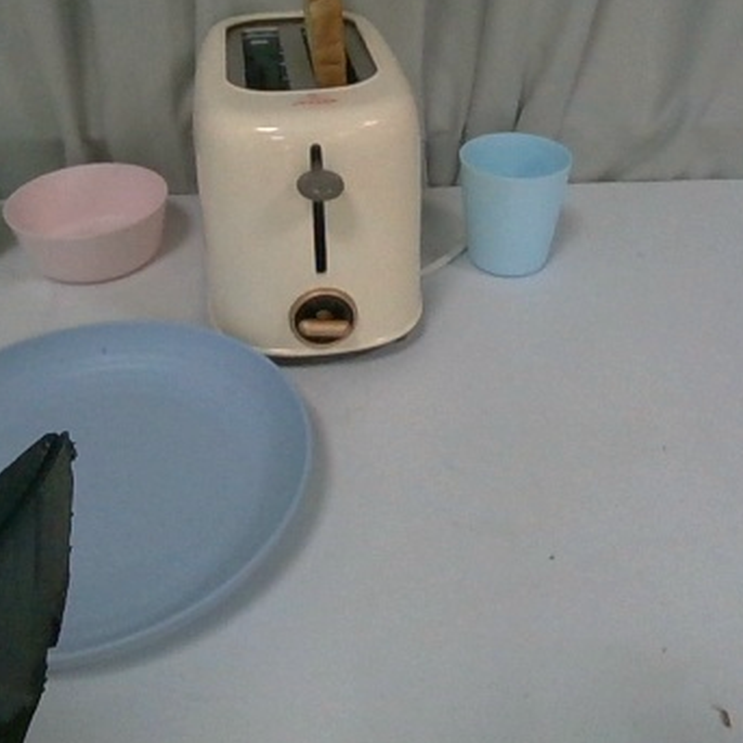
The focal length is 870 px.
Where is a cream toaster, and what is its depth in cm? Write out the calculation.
Location: (308, 167)
Opposite edges: (199, 190), (422, 176)
Size in the image = sqrt((422 - 199)**2 + (190 - 176)**2) = 223 px
Real size ~ 12.8 cm
Depth = focal length * real size / size in the image = 870 * 12.8 / 223 = 49.9 cm
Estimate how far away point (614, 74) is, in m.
0.662
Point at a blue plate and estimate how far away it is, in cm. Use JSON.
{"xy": [187, 427], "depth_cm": 48.2}
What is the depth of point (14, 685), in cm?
8.3
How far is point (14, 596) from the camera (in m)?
0.083
